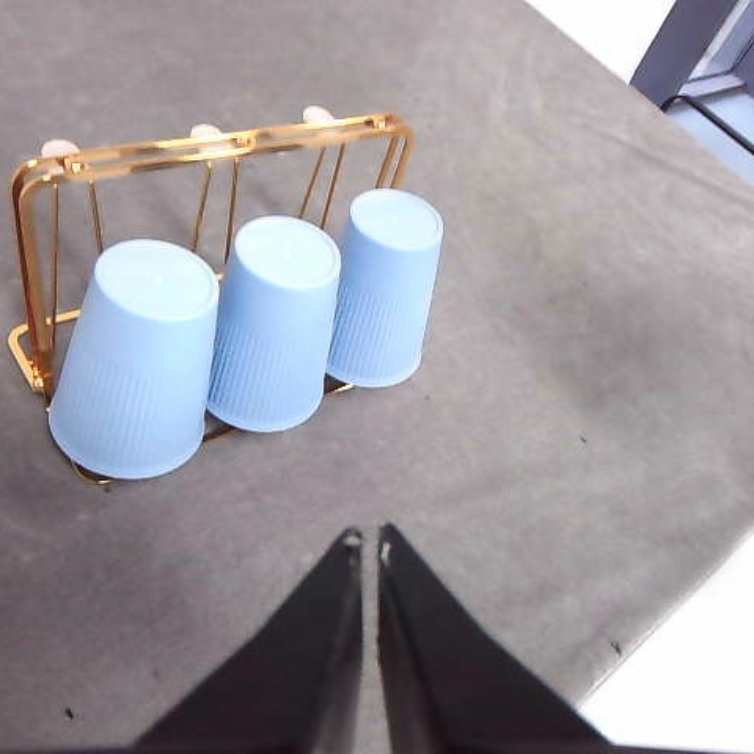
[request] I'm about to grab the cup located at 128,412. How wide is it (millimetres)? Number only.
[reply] 68
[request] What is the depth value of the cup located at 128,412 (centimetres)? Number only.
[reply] 35.2
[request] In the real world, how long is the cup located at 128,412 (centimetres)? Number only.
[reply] 13.1
